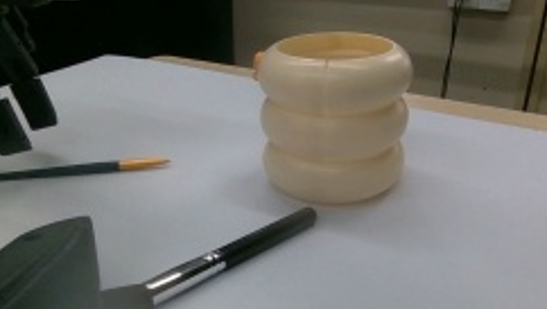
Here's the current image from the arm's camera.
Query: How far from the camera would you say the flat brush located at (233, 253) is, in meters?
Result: It's about 0.277 m away.
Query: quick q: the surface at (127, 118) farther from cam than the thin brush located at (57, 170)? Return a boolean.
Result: true
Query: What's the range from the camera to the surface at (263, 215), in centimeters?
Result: Close to 32.9 cm.
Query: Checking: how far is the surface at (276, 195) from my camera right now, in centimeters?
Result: 35.3 cm or so.
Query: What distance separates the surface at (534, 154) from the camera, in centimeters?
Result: That's 39.3 cm.
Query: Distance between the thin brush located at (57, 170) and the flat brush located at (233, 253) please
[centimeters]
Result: Around 19.6 cm, point to point.
